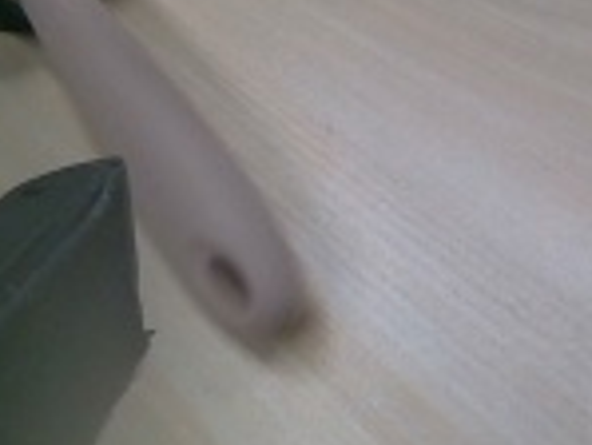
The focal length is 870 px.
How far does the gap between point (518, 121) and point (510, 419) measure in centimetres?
5.9

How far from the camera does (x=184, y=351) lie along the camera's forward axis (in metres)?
0.169

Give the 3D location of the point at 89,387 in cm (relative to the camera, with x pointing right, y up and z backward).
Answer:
(-1.9, -1.5, -8.7)

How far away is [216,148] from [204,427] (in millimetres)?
54

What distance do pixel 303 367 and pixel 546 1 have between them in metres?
0.092

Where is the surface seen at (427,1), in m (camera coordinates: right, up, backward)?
(0.030, 0.050, -0.192)

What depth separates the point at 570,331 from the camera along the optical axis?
142mm

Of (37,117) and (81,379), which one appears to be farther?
(37,117)

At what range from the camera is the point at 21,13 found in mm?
221

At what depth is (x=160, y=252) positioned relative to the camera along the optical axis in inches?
7.13

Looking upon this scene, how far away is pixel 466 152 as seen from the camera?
0.167 metres

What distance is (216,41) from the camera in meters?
0.211

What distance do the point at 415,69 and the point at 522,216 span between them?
0.045 metres

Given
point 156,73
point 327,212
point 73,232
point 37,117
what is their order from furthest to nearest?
point 37,117 > point 156,73 > point 327,212 > point 73,232

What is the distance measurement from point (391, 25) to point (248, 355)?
0.080 m

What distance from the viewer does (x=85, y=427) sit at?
8.6 cm

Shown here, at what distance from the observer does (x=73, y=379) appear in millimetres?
84

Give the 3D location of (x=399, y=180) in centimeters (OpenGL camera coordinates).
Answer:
(2.1, 0.8, -17.0)

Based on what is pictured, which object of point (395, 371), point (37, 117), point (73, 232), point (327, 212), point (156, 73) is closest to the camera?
point (73, 232)

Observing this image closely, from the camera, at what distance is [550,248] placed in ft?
0.494

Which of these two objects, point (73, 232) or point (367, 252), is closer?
point (73, 232)

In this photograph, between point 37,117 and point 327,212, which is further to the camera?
point 37,117
